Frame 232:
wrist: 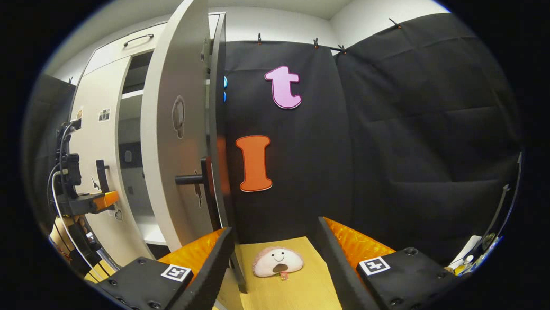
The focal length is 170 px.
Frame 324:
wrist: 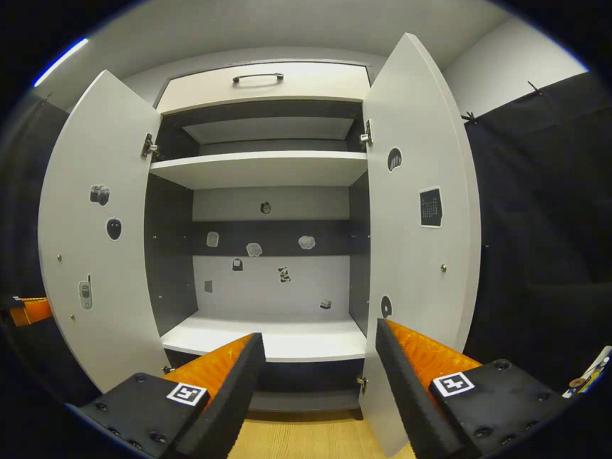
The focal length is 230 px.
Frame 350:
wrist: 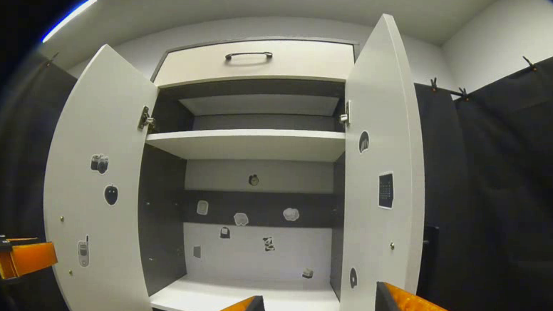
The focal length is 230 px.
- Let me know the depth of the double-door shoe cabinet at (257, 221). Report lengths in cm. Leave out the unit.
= 71.9
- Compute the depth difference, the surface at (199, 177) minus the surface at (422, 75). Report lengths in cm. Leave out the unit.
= -64.3
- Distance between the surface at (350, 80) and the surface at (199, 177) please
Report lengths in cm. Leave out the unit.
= 58.6
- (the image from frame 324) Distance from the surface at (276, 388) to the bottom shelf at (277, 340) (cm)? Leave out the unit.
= 23.2
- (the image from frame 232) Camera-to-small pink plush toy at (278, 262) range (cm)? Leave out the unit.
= 49.7
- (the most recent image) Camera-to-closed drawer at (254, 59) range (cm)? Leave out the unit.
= 52.1
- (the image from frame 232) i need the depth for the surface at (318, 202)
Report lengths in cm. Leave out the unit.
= 88.5
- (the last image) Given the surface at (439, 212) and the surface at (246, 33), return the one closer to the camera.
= surface at (439, 212)
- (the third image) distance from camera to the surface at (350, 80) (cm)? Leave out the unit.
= 45.5
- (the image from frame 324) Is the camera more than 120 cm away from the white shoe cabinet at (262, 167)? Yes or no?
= no
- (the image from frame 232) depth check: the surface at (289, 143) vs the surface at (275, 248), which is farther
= surface at (289, 143)
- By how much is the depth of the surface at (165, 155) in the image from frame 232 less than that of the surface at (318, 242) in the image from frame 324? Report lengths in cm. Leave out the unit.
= 59.2
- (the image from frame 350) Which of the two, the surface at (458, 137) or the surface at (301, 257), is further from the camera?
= surface at (458, 137)
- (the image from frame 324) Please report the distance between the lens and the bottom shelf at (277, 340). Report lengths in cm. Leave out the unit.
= 50.3
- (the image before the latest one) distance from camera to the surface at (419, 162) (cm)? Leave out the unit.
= 22.8
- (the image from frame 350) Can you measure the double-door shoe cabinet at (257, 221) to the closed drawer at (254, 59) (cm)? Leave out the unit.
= 54.9
